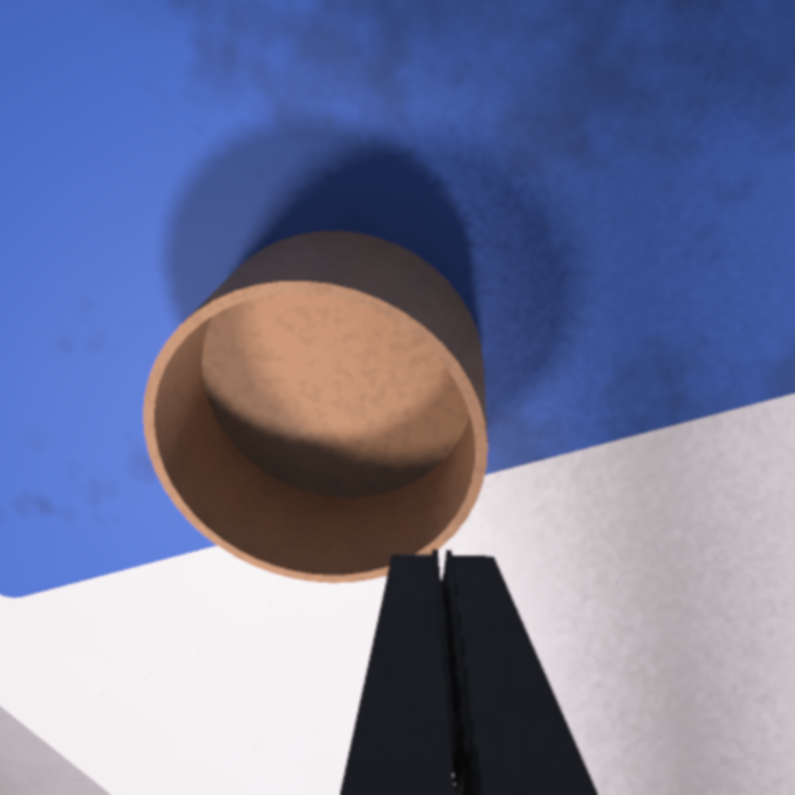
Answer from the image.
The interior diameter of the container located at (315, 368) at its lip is 7.3 cm.
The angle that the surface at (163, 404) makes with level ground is 89 deg.
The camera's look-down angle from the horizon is 62 deg.
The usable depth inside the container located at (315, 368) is 3.3 cm.
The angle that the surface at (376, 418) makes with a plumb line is 90 deg.
